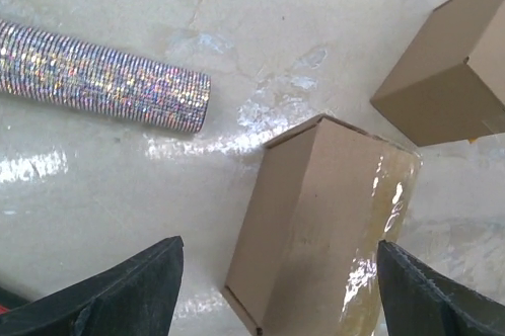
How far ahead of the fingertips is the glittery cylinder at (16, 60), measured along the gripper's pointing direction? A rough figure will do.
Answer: 106mm
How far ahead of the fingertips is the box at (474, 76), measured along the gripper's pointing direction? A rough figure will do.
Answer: 121mm
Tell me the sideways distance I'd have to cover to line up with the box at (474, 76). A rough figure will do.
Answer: 110mm to the right
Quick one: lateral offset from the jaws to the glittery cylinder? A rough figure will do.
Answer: 141mm to the left
